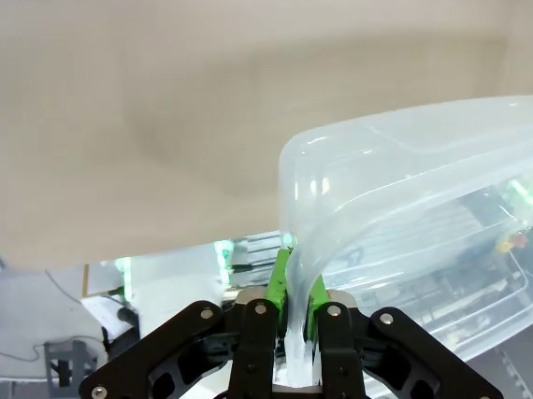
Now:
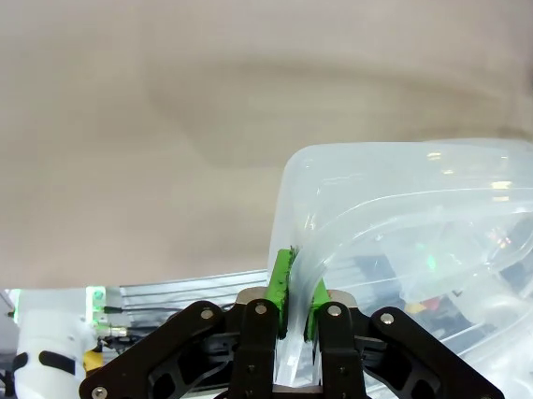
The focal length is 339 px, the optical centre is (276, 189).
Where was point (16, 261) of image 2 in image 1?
[176, 210]
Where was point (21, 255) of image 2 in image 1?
[187, 200]
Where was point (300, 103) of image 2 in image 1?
[494, 24]
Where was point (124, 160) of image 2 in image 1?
[352, 66]
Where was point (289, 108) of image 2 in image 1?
[487, 28]
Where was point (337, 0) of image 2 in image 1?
out of view
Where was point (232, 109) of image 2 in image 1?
[450, 22]
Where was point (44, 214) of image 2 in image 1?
[237, 138]
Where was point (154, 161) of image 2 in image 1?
[380, 69]
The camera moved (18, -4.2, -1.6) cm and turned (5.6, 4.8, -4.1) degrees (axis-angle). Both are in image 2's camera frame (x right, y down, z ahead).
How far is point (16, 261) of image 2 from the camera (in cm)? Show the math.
In image 1: (176, 210)
Lens distortion: too large to triangulate
Estimated depth ~ 29.9 cm
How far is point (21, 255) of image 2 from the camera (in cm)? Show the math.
In image 1: (187, 200)
Lens distortion: too large to triangulate
Estimated depth ~ 29.8 cm
